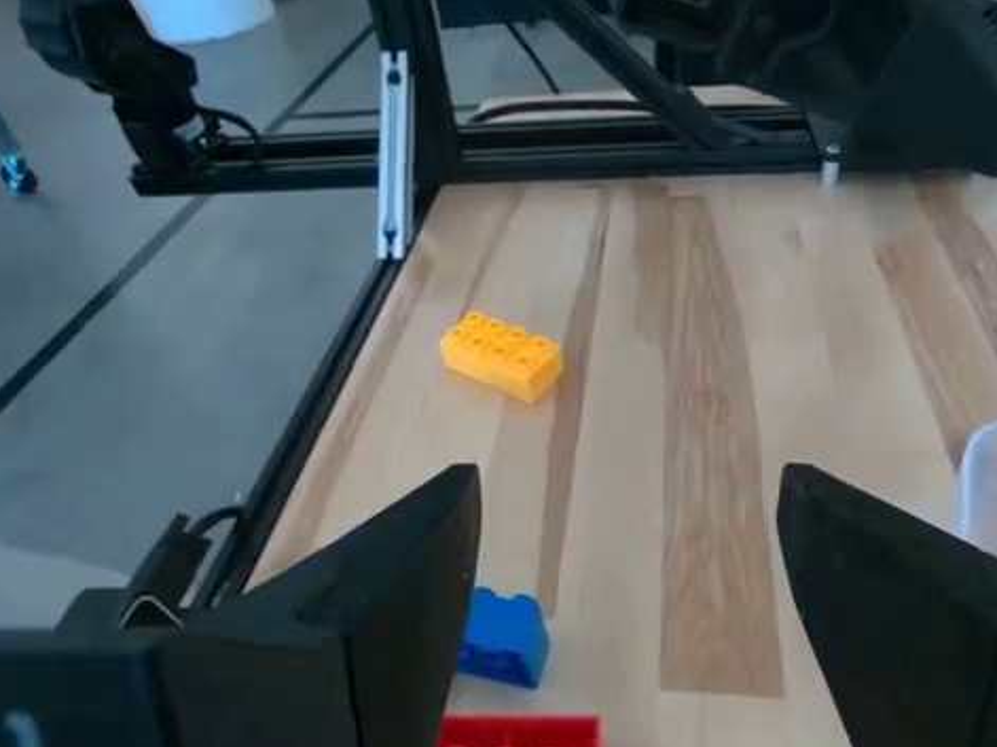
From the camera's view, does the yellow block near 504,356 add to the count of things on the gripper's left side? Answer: yes
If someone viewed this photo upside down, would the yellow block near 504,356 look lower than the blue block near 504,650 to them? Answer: yes
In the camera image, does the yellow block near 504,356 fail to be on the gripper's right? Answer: yes
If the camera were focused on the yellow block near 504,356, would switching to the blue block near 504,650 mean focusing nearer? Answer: yes
